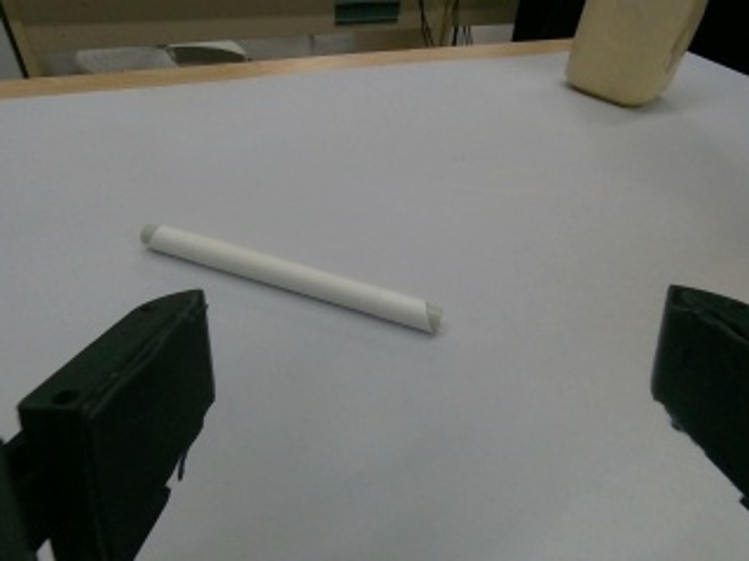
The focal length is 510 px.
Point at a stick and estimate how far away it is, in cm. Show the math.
Pixel: (291, 279)
Edge pixels: (144, 232), (438, 320)
Size in pixels = sqrt((438 - 144)**2 + (320 - 232)**2) = 307 px
Real size ~ 14.3 cm
Distance from the camera = focal length * real size / size in pixels = 510 * 14.3 / 307 = 23.8 cm
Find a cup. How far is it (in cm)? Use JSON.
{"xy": [630, 45], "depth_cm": 41.0}
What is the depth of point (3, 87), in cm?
39.3
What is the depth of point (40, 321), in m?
0.20
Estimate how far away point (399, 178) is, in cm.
31.7
